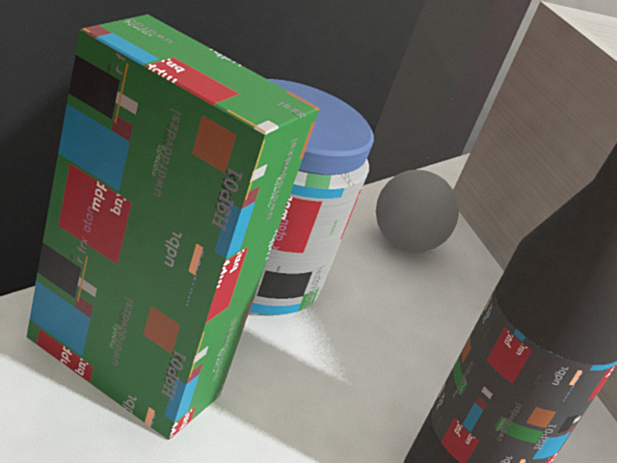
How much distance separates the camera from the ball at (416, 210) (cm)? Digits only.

57.6

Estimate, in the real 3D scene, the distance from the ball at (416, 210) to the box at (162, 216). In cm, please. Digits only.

25.5

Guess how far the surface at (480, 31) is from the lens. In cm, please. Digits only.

436.6

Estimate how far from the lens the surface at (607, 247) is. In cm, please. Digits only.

33.5

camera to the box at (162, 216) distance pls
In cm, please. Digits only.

35.8

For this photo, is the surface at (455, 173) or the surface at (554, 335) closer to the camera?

surface at (554, 335)

